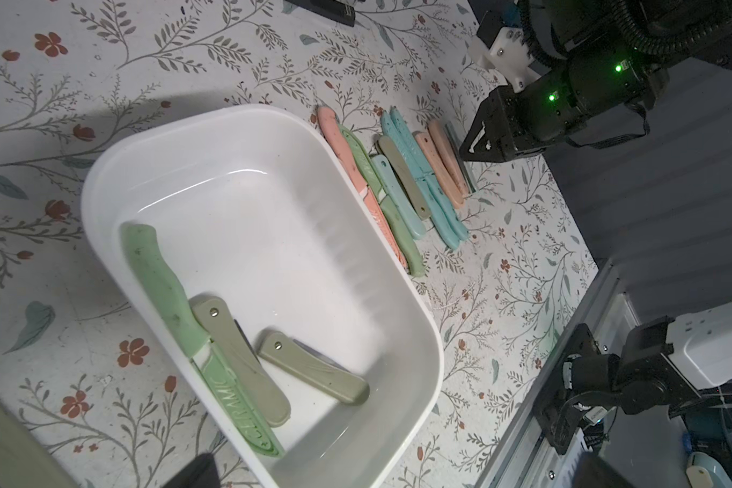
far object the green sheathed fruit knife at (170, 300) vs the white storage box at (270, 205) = white storage box
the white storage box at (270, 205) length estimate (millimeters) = 247
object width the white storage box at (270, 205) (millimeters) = 163
